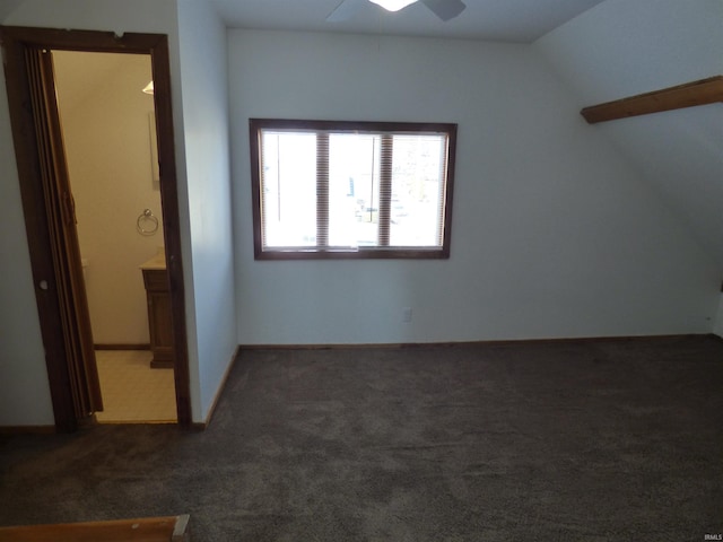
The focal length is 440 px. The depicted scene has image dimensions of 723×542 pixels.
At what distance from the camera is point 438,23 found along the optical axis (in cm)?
306

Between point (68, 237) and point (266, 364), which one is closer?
point (68, 237)

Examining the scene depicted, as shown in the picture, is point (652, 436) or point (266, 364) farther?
point (266, 364)

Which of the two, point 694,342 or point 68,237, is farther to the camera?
point 694,342

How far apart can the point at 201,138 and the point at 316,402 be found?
1.89 metres

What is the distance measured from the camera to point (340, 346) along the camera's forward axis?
3941 millimetres

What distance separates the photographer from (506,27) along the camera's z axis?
3123mm

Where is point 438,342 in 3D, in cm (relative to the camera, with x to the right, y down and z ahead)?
(71, 66, 402)

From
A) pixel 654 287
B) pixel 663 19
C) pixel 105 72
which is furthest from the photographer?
pixel 654 287

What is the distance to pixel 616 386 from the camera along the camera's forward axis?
334cm

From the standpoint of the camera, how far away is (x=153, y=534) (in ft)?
4.65

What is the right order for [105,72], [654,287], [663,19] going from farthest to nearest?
[654,287] > [105,72] > [663,19]

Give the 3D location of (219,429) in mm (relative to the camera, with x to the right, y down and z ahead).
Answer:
(-879, 984, 2703)

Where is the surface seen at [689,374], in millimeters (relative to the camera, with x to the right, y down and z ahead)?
(2678, 843, 3559)

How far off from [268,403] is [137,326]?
5.43ft

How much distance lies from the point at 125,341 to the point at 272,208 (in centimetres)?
180

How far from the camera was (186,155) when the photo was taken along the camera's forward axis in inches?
93.4

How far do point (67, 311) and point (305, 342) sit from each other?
188 cm

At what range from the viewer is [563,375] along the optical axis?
3500 mm

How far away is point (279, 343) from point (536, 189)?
2622 mm

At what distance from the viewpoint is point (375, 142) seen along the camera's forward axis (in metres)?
3.57

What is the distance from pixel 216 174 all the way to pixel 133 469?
188 centimetres

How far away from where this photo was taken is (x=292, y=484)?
2.25 meters
